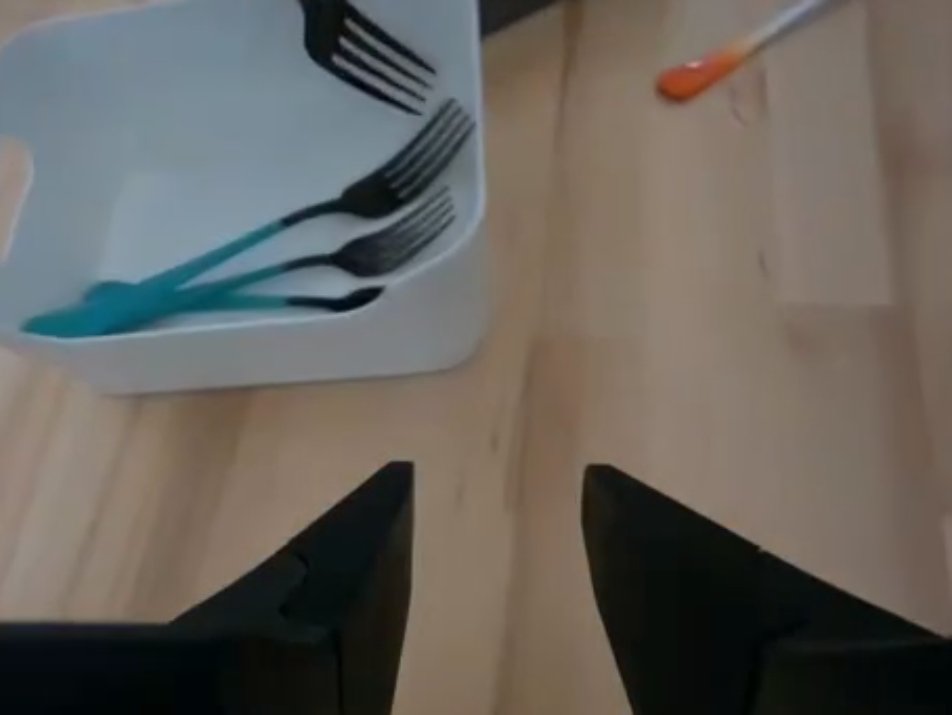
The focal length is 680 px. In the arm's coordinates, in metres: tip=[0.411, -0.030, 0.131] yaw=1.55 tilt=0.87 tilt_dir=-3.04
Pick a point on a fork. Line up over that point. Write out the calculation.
Fork: at (110, 313)
Spot straight below the gripper: (537, 636)
Error right in the image ~ -0.168 m
Error up in the image ~ 0.127 m
Image right, in the arm's axes = (cos(yaw), sin(yaw)) = (cos(1.55), sin(1.55)) = (0.021, 1.000)
Image up, in the arm's axes = (-sin(yaw), cos(yaw)) = (-1.000, 0.021)
Move = error right * image right + error up * image up = -0.168 * (0.021, 1.000) + 0.127 * (-1.000, 0.021) = (-0.131, -0.165) m
Target = tip + move = (0.411, -0.030) + (-0.131, -0.165) = (0.280, -0.195) m
Distance to move = sqrt((-0.131)**2 + (-0.165)**2) = 0.211 m
Already lined up (within 0.02 m)? 0.211 >= 0.02, so no
